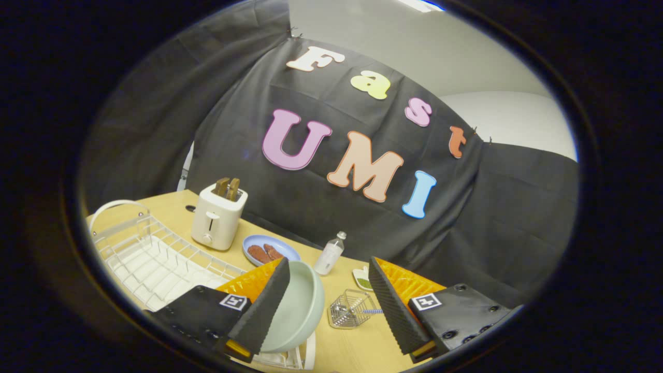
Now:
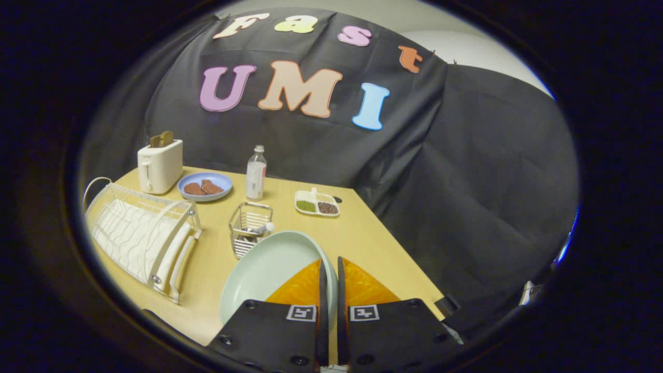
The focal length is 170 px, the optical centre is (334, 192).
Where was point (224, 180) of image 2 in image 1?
[289, 250]
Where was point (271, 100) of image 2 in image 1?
[339, 175]
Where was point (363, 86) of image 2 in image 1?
[417, 173]
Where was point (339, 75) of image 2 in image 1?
[400, 161]
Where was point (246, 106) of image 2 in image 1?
[312, 172]
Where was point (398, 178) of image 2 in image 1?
[425, 258]
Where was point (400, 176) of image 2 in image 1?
[427, 256]
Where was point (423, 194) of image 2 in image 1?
[444, 272]
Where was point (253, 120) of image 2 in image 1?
[316, 189]
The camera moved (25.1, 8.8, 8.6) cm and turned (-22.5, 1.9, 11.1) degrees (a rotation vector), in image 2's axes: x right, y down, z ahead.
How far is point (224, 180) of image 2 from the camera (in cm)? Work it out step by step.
Same point in image 1: (289, 250)
Lens distortion: too large to triangulate
Depth ≈ 56.8 cm
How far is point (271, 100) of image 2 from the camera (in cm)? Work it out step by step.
Same point in image 1: (339, 175)
Lens distortion: too large to triangulate
Depth ≈ 66.7 cm
